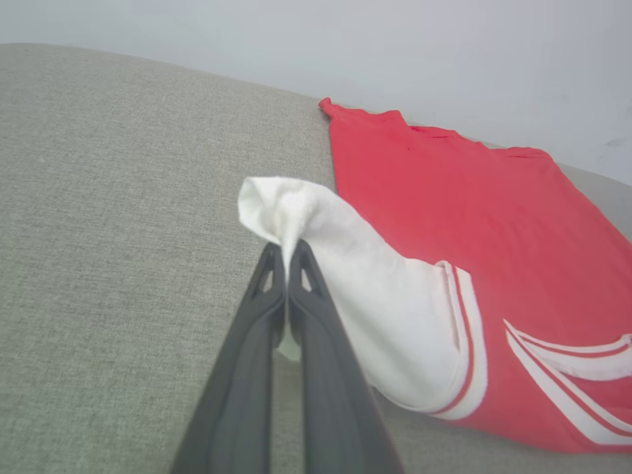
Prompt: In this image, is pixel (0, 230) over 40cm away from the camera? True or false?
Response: False

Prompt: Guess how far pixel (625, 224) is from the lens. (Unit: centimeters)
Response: The camera is 40.0cm from pixel (625, 224).

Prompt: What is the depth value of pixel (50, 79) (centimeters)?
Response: It's about 28.4cm away.

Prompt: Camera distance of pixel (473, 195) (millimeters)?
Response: Close to 334mm.

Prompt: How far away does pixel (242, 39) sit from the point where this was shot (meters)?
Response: Estimated at 0.519m.

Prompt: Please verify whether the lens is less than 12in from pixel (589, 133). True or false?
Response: False

